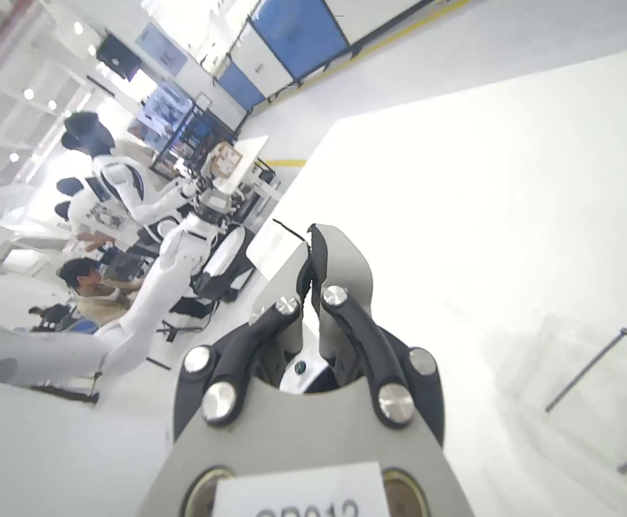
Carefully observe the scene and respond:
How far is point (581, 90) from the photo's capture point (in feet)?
0.923

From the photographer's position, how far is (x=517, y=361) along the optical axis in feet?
0.789

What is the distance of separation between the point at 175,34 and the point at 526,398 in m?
5.579

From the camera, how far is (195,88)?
12.644 feet

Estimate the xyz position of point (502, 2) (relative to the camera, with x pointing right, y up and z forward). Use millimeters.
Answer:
(1228, 1661, 1256)

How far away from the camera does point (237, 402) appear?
0.062m

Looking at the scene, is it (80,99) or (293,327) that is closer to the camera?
(293,327)

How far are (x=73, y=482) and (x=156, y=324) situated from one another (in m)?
0.377

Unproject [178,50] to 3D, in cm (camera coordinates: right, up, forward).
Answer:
(-215.1, 336.2, 353.0)

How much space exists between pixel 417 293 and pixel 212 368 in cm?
33.6

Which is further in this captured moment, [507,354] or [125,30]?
[125,30]

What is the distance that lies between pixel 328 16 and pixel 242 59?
181.3 cm

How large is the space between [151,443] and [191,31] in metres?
5.366

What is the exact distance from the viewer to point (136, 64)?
3.449 meters

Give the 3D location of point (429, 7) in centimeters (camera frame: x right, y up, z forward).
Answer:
(104.1, 224.0, 177.9)

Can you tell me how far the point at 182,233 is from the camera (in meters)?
0.572

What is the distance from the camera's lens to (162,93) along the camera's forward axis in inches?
143.96

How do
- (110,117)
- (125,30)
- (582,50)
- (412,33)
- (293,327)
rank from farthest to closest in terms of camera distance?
1. (110,117)
2. (125,30)
3. (412,33)
4. (582,50)
5. (293,327)

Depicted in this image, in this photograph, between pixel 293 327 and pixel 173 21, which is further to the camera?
pixel 173 21

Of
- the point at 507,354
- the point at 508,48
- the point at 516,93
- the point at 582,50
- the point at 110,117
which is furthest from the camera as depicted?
the point at 110,117

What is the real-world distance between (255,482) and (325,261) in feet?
0.230

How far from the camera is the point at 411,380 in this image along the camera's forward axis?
0.223ft

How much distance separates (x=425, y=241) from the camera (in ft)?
1.216
